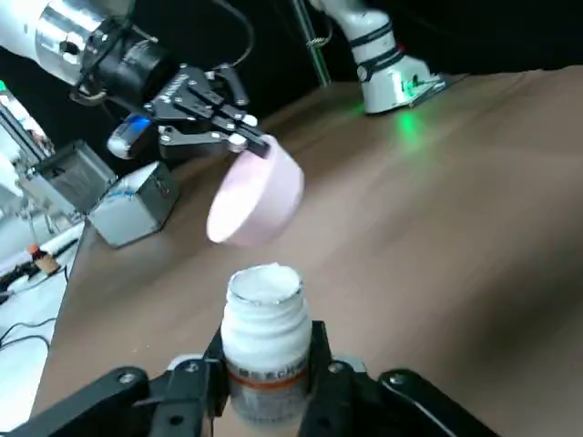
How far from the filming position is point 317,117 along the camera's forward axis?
1.21 metres

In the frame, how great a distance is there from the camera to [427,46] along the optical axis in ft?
3.17

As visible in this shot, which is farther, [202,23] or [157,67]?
[202,23]

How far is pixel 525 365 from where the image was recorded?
0.31 meters

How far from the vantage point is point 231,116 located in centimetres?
34.0

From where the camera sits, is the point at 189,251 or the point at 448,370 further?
the point at 189,251

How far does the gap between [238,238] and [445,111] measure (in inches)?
27.27

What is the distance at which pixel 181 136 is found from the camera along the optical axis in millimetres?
339

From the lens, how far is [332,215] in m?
0.65

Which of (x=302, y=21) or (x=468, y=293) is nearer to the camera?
(x=468, y=293)

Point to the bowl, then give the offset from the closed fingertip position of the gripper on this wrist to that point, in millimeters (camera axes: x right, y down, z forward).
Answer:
(257, 195), offset (-22, -75, 147)

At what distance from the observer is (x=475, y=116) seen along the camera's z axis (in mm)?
736

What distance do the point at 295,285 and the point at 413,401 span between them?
0.05 m

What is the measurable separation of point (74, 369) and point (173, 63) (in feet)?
1.74

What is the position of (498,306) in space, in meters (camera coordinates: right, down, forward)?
(0.214, 0.086, 0.365)

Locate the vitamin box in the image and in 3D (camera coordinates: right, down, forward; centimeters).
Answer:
[266,338], at (-0.9, 3.8, 11.8)

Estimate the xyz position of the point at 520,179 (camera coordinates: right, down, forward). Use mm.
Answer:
(332, -64, 512)

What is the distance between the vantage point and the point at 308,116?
1.28 meters

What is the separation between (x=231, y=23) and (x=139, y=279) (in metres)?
1.11
